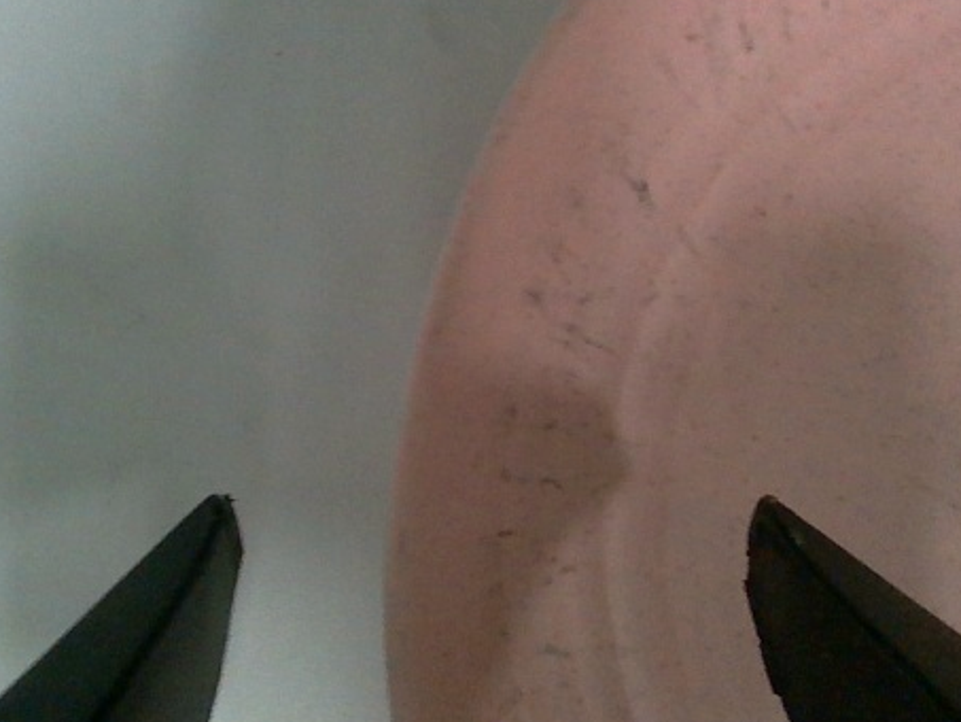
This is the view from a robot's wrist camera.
L/R of the beige plate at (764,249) w.r.t. gripper: Right
the beige plate camera distance: 5 in
